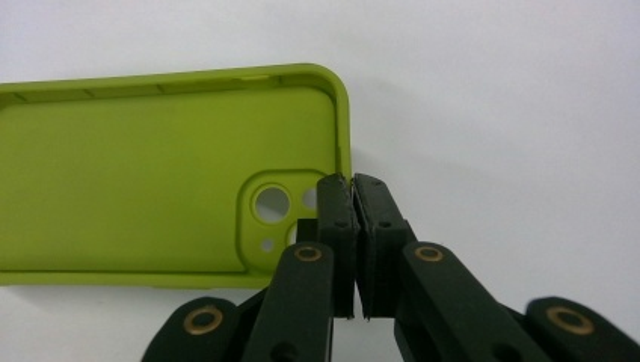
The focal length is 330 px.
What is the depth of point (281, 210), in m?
0.101
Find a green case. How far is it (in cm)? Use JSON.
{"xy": [163, 168], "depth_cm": 10.3}
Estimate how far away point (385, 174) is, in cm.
15.2
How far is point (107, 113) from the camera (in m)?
0.111
